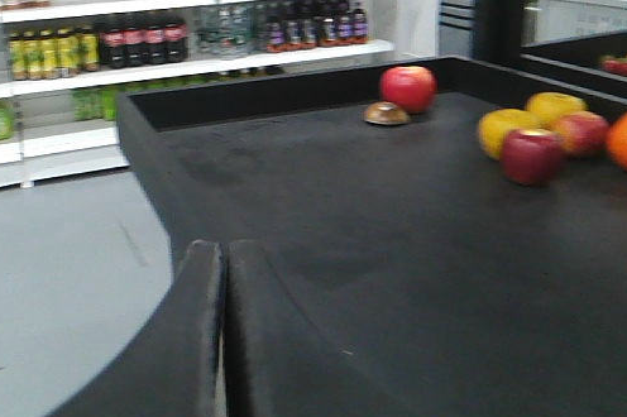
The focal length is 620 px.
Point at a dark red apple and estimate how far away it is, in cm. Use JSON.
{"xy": [534, 157], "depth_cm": 82.1}
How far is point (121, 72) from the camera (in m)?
2.753
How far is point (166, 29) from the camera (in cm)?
280.2
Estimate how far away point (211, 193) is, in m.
0.858
